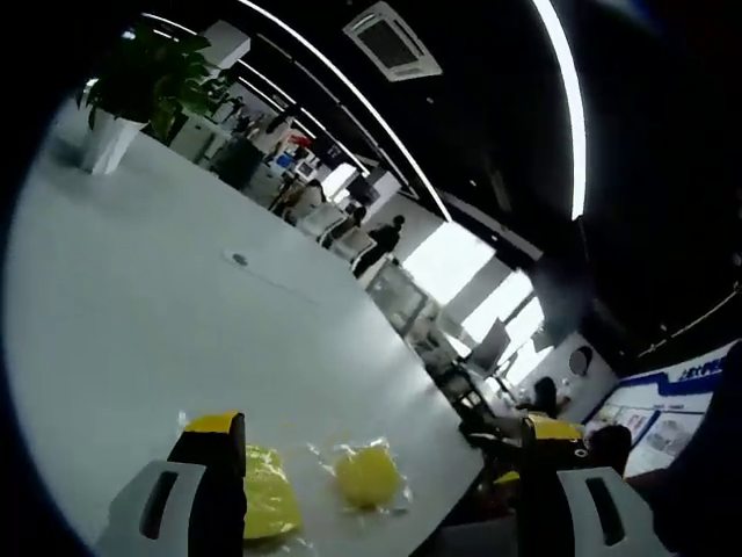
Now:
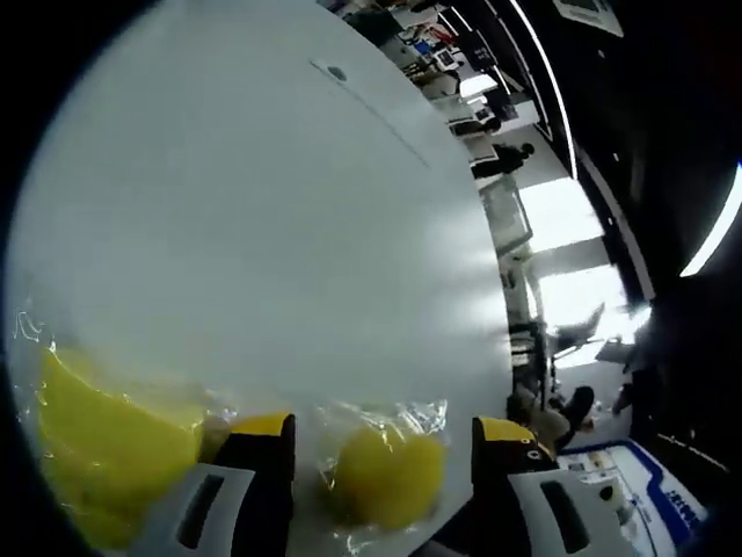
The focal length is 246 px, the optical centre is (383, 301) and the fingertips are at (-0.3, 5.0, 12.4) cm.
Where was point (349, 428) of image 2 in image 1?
[335, 454]
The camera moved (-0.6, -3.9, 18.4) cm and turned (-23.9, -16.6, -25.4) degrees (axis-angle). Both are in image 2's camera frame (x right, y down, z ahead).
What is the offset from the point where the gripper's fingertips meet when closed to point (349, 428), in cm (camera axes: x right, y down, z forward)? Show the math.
Same point in image 1: (335, 454)
Lens distortion: too large to triangulate
Depth by eye ≈ 14.9 cm
Right of the camera ≈ -2.3 cm
Down from the camera ≈ 8.5 cm
Offset = (right, down, depth) - fingertips = (-2.3, 8.5, 14.9) - (-0.3, 5.0, 12.4) = (-2.0, 3.5, 2.5) cm
Between the fingers? no
